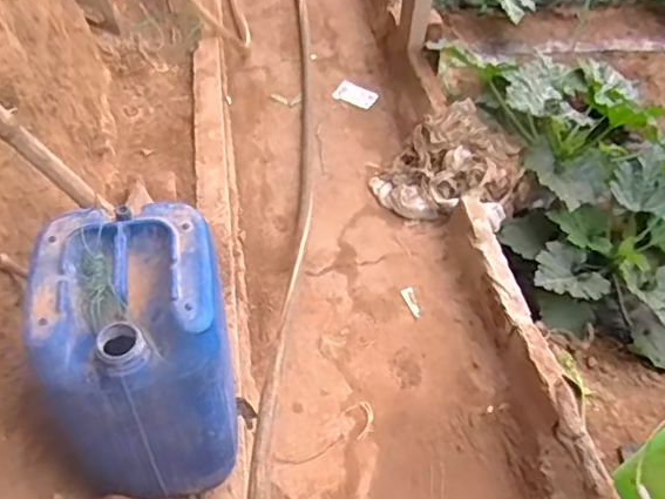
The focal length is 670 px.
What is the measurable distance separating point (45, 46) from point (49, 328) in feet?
2.852

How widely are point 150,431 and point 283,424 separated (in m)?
0.528

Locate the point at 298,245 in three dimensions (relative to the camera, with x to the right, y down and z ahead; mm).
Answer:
(-90, -9, 1732)

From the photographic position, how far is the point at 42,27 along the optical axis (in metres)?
1.467

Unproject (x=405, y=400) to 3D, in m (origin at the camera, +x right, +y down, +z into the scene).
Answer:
(0.160, 0.337, 1.491)

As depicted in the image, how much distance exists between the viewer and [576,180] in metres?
1.943

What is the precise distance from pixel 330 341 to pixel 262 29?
1354mm

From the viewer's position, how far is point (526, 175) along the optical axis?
1941 millimetres

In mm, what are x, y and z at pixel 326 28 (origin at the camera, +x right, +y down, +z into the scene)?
(-25, -824, 2533)

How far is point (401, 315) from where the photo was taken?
165.3cm

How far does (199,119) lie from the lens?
1.827 m

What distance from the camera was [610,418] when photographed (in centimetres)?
159.2

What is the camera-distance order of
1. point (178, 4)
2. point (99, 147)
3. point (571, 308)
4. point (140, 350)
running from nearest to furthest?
point (140, 350) < point (99, 147) < point (571, 308) < point (178, 4)

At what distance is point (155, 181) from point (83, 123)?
208 millimetres

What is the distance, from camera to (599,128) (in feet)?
7.405

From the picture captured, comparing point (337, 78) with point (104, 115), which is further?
point (337, 78)

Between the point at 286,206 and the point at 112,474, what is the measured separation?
3.195 feet

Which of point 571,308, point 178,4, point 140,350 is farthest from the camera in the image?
point 178,4

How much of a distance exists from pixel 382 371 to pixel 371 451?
19.9cm

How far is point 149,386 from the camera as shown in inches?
33.54

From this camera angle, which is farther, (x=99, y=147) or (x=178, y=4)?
(x=178, y=4)

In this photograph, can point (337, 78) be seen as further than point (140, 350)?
Yes

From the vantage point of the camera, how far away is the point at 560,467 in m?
1.324
